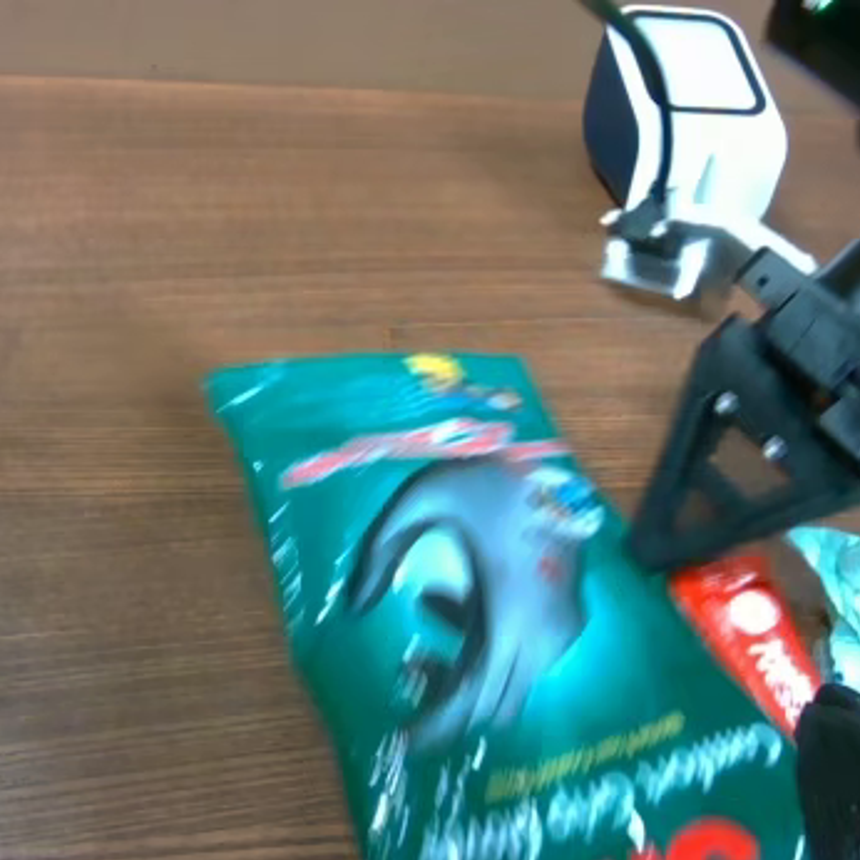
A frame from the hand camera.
Find how much the green pouch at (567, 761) is above or below the end effector axis, per the wrist camera. Answer in mm. Return JSON. Positive means down. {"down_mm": 103}
How far must the arm move sideways so the gripper is aligned with the green pouch in mm? Return JSON. Use signs: + is right. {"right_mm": 50}
how far ahead of the gripper tips is the green pouch along its axis
Answer in mm. Return JSON. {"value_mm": 90}
